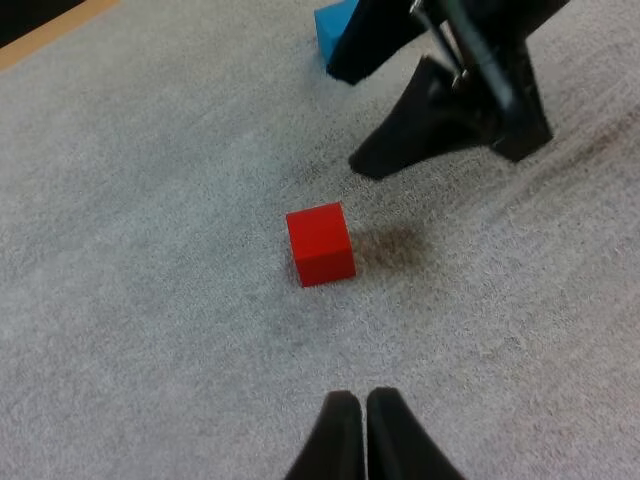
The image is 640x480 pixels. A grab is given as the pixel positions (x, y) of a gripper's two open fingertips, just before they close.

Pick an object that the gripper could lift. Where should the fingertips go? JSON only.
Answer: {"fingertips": [[280, 263], [364, 245]]}

